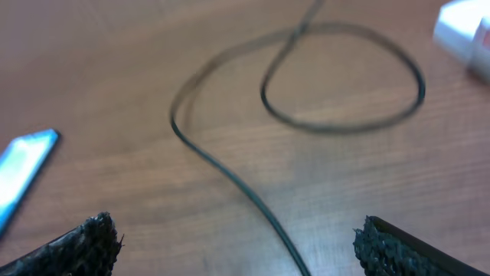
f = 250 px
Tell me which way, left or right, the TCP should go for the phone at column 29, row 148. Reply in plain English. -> My answer: left.
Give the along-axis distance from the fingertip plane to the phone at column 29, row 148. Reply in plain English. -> 21.1 cm along the approach axis.
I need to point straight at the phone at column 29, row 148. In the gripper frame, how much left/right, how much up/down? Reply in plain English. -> You'd move 27.9 cm left and 7.5 cm down.
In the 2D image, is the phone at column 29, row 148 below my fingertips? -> No.
